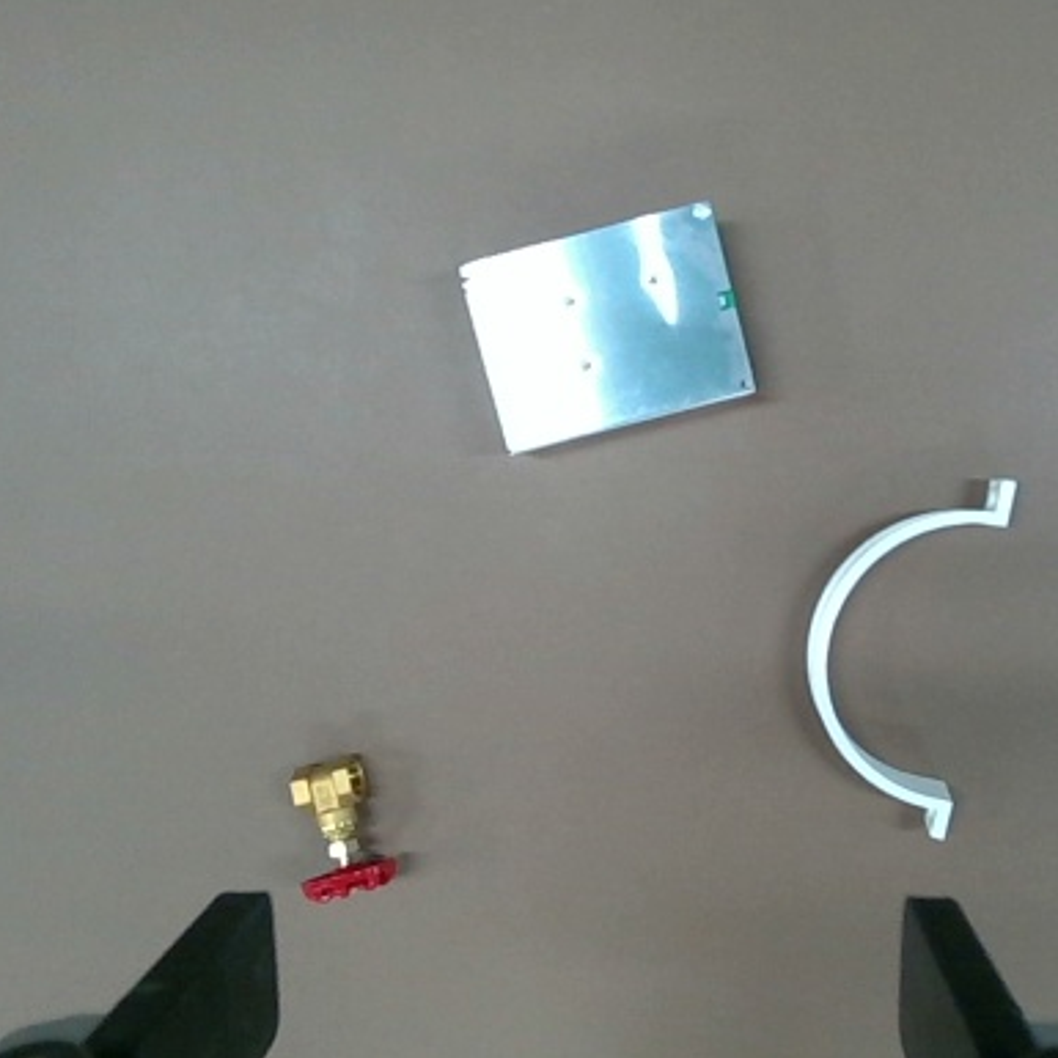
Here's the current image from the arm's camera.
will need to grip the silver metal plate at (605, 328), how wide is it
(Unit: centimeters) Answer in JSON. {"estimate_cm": 13.0}
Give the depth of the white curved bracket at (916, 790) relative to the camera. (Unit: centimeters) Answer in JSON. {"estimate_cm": 58.2}
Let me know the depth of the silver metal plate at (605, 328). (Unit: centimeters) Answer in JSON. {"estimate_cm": 54.2}
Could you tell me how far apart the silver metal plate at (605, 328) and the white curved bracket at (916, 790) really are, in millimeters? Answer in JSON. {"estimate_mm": 299}
